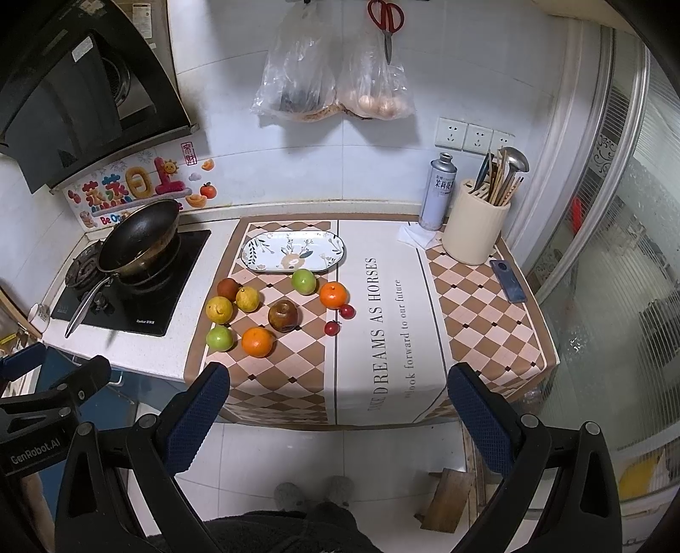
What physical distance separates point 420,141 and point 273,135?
16.57 inches

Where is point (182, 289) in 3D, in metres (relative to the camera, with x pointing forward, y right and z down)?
(0.642, -0.433, 0.002)

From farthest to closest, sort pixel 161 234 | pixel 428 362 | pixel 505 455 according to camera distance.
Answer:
1. pixel 161 234
2. pixel 428 362
3. pixel 505 455

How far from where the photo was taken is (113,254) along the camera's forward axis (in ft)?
1.978

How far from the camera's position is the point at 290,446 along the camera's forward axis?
3.445ft

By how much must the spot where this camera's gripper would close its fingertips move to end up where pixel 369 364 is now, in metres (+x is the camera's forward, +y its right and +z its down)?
(0.385, 0.063, 0.117)

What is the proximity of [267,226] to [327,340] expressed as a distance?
17.74 inches

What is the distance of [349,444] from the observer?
3.476ft

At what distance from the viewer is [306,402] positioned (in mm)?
523

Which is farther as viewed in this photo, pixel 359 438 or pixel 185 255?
pixel 359 438

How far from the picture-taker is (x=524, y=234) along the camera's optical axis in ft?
2.317

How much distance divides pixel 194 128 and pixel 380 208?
626mm

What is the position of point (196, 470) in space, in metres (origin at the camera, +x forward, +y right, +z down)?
(0.925, -0.703, 0.899)

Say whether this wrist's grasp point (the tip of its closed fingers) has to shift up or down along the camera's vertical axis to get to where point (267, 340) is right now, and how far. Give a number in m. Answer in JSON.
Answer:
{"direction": "down", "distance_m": 0.066}

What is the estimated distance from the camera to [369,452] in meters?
1.031

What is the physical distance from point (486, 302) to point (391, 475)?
890 millimetres

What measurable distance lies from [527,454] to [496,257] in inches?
31.75

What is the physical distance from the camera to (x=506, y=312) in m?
0.585

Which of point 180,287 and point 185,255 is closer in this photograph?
point 180,287

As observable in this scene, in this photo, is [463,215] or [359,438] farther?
[359,438]

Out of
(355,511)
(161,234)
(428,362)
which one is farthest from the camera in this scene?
(355,511)

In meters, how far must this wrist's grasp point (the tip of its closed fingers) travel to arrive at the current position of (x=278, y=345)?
0.441

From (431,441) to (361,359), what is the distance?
882mm

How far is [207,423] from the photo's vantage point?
0.276ft

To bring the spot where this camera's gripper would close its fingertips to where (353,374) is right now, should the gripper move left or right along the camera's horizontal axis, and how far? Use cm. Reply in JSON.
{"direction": "right", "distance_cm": 3.0}

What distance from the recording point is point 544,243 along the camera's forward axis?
685 millimetres

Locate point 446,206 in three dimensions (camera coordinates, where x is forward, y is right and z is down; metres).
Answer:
(0.723, 0.326, -0.248)
